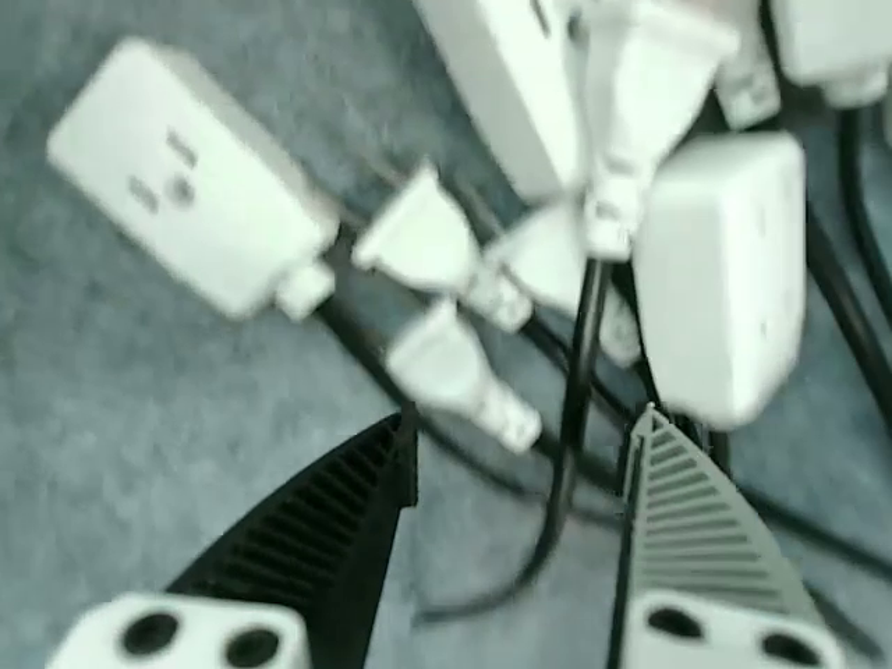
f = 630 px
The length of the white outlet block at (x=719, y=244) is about 2.2 inches.
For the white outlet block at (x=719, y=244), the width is 1.3 inches.
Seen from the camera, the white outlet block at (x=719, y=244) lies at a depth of 4.2 inches.
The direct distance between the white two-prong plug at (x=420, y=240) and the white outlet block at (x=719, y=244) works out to 2.3 inches.
